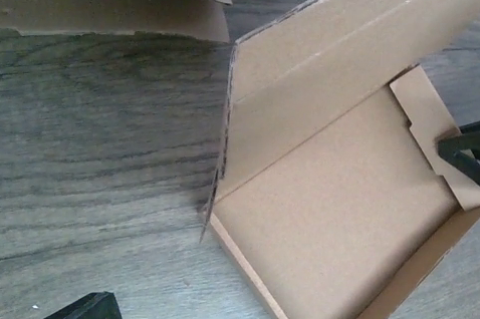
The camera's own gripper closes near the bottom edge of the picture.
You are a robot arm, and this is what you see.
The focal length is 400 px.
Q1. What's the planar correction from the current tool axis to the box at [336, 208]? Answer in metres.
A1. right: 0.028 metres and down: 0.081 metres

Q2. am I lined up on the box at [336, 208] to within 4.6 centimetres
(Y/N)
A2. N

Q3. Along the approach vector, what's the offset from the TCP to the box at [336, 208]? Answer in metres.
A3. 0.190 metres

